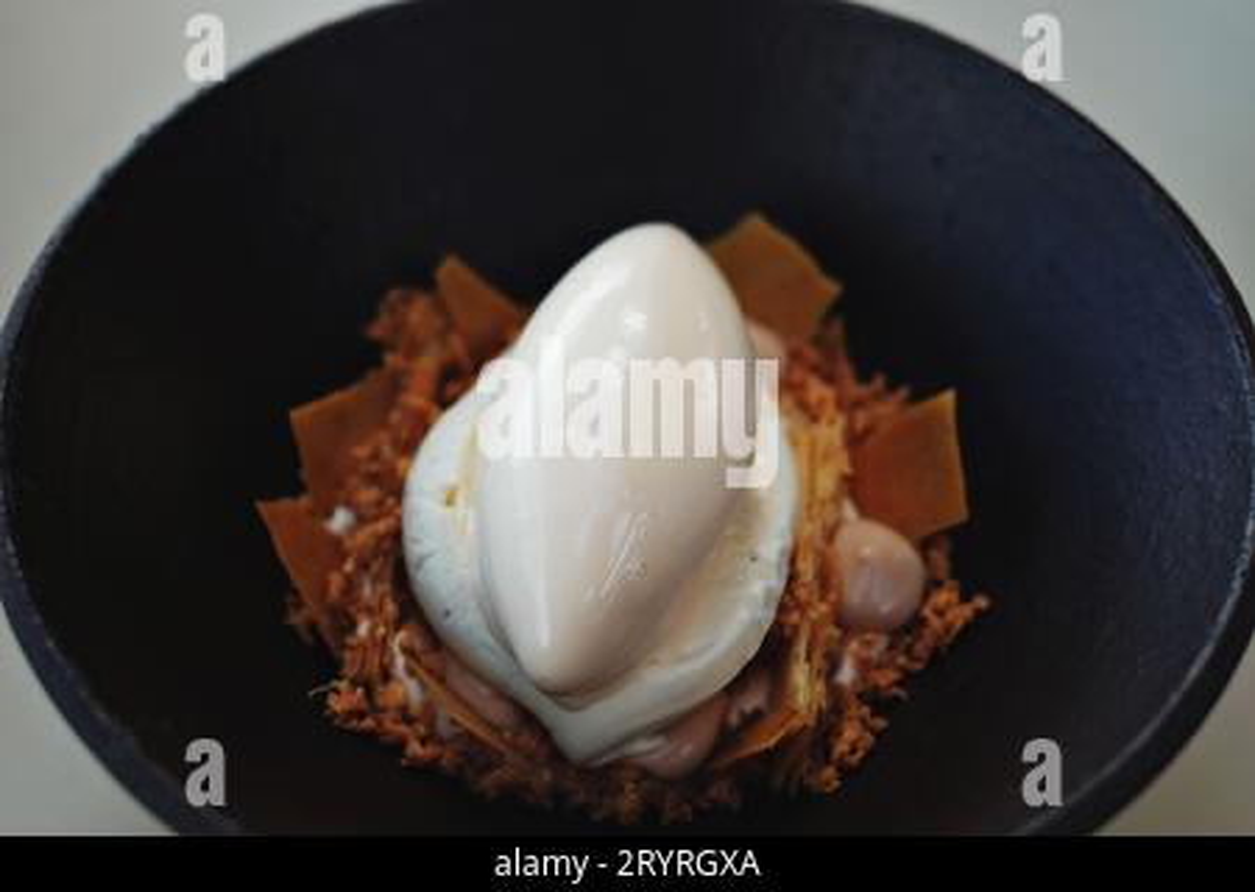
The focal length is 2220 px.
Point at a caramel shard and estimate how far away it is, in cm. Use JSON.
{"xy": [913, 469], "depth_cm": 28.2}
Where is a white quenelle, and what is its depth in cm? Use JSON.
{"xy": [601, 525], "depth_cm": 24.3}
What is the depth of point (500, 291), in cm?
30.3
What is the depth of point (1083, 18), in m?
0.352
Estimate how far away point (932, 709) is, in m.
0.270
